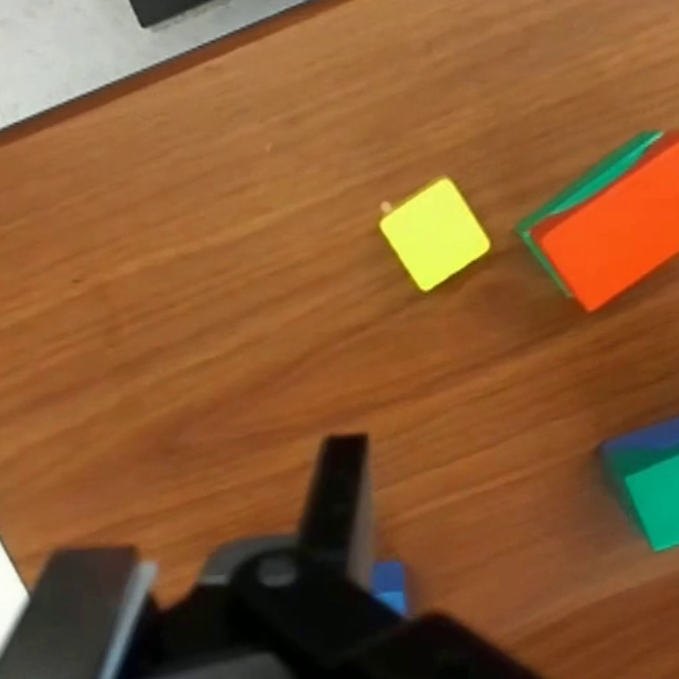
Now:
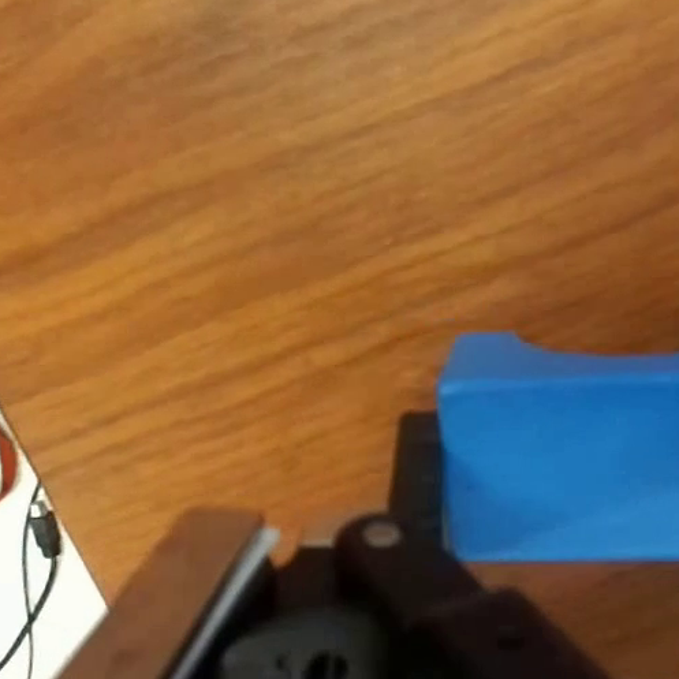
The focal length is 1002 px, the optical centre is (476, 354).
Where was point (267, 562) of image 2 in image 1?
on the gripper
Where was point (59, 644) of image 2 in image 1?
out of view
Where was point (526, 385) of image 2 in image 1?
hidden
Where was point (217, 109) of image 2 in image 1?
[169, 472]
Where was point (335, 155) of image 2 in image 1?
[227, 493]
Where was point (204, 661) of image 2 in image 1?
on the gripper
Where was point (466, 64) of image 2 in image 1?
[290, 455]
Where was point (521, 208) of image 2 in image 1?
hidden
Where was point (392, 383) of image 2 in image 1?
hidden
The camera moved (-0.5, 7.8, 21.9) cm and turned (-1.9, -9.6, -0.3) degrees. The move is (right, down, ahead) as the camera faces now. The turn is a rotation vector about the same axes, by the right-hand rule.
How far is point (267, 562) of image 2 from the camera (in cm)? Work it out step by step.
Match in image 1: it moves with the camera, so can't triangulate
Depth by eye ≈ 11.4 cm
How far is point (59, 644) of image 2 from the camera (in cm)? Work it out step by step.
Match in image 1: out of view, so can't triangulate
Depth by eye ≈ 113.1 cm
